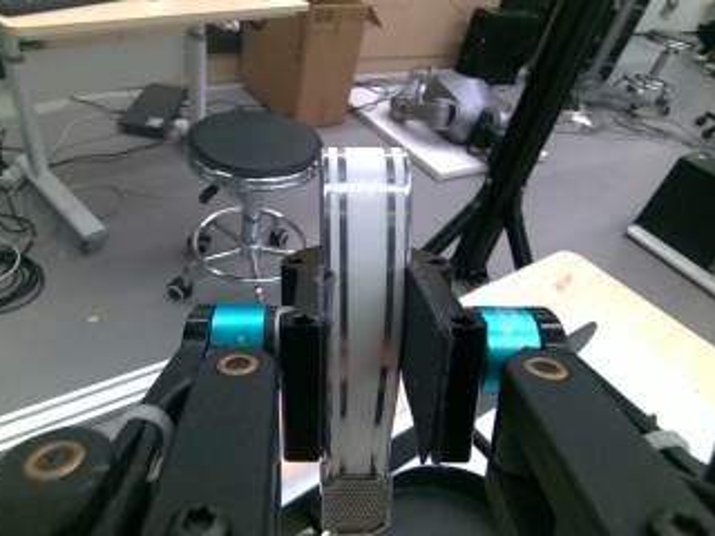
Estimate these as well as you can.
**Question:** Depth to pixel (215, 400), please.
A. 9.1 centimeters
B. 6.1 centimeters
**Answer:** B. 6.1 centimeters

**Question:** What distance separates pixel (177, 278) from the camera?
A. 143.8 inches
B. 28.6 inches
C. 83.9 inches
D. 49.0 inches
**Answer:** D. 49.0 inches

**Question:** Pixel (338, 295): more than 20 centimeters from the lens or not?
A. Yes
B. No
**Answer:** B. No

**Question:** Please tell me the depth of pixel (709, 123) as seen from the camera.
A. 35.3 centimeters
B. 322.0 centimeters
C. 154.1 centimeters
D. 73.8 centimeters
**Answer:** B. 322.0 centimeters

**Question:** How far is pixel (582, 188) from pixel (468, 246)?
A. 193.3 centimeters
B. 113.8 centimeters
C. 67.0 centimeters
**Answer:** B. 113.8 centimeters

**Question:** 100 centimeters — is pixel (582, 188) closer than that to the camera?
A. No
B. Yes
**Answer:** A. No

